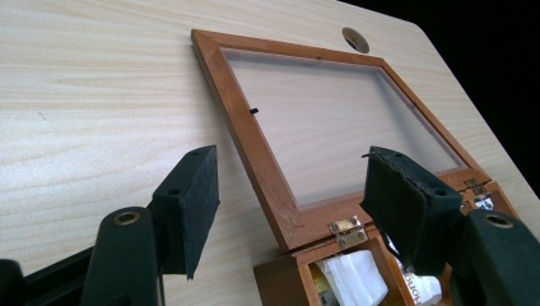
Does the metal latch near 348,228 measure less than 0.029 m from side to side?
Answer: yes
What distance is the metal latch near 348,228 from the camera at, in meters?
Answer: 0.163
